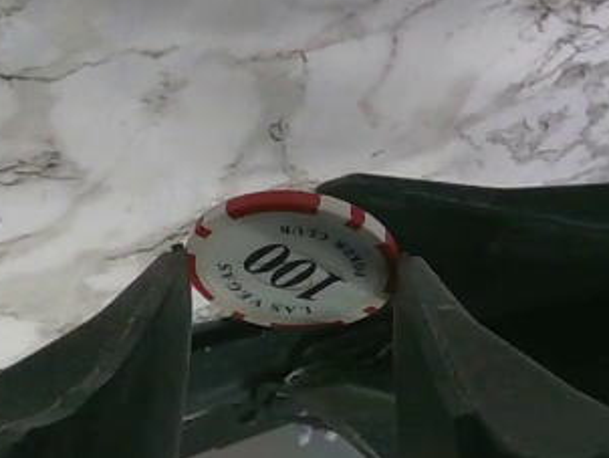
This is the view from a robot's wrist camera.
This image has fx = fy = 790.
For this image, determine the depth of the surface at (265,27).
Looks like 25.3 cm.
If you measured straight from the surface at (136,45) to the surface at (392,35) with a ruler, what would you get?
Estimated: 10.6 cm.
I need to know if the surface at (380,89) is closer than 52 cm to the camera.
yes
